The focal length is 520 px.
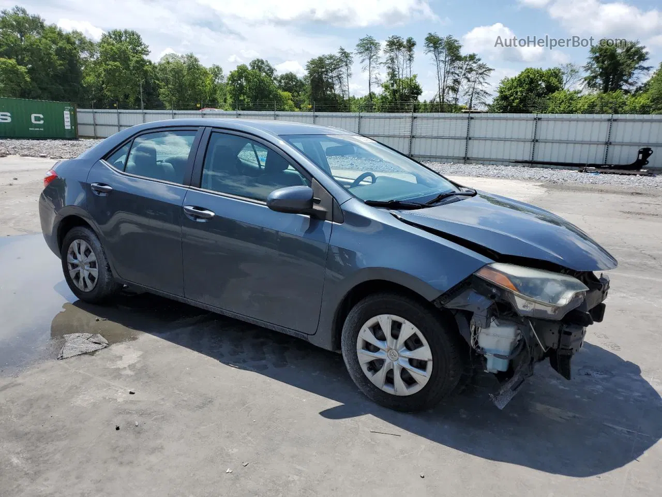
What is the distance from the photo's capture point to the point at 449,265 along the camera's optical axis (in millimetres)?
2756

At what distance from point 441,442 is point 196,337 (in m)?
2.11

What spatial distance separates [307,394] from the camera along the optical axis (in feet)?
10.7

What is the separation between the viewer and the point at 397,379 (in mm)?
2982

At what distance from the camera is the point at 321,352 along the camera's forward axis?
3.89 metres

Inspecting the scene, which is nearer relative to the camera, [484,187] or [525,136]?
[484,187]

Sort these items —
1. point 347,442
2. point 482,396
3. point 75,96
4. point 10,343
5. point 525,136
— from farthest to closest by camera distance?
1. point 75,96
2. point 525,136
3. point 10,343
4. point 482,396
5. point 347,442

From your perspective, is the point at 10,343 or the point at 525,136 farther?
the point at 525,136

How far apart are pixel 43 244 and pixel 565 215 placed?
944 centimetres

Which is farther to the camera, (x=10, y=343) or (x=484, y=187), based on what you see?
(x=484, y=187)

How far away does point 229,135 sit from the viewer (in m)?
3.76

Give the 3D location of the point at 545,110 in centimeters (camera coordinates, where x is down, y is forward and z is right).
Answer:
(-1178, 4438, 1836)

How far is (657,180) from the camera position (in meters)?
20.0

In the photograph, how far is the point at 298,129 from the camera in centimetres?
395

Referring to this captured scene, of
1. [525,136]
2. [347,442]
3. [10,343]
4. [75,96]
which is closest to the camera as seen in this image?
[347,442]

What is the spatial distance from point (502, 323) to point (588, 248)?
846mm

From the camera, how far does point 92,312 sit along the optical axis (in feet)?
14.9

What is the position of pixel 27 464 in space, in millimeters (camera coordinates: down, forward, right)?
(1046, 2521, -1475)

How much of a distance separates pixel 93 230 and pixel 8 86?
75.8 m

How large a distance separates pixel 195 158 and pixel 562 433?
301 cm

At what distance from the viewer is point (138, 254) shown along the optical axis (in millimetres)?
4078

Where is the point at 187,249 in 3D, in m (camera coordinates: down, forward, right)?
(0.01, 3.74, -1.03)

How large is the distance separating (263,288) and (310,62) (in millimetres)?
74864
